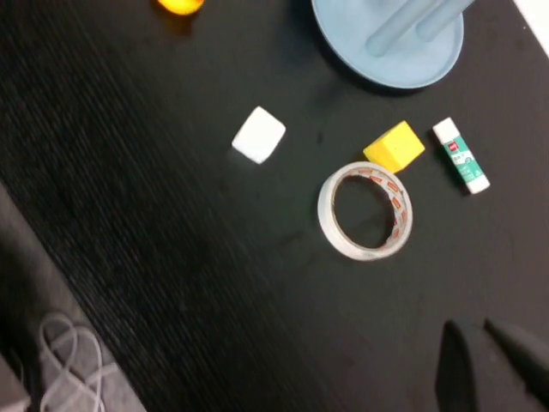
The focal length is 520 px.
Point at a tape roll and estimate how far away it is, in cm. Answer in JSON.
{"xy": [366, 212], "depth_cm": 51.6}
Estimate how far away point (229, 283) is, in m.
0.45
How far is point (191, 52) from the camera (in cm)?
48.9
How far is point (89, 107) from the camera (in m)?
0.45
